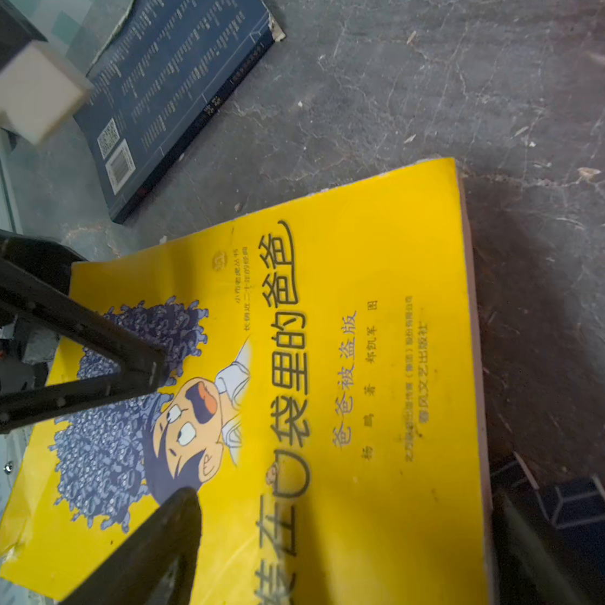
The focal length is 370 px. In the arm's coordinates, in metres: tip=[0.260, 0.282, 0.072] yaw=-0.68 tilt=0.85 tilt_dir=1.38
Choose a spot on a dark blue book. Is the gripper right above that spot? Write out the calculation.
Dark blue book: at (190, 41)
Spot straight below the gripper: (367, 508)
Gap right in the image ≈ -0.155 m
Gap up in the image ≈ 0.272 m
Image right, in the arm's axes = (cos(yaw), sin(yaw)) = (cos(-0.68), sin(-0.68)) = (0.778, -0.629)
Image up, in the arm's axes = (-sin(yaw), cos(yaw)) = (0.629, 0.778)
Move = gap right × image right + gap up × image up = -0.155 × (0.778, -0.629) + 0.272 × (0.629, 0.778) = (0.050, 0.309) m
Goal = tip + move = (0.260, 0.282) + (0.050, 0.309) = (0.310, 0.591) m
Distance to move = √(0.050² + 0.309²) = 0.313 m
Lined up (within 0.02 m)? 0.313 ≥ 0.02, so no
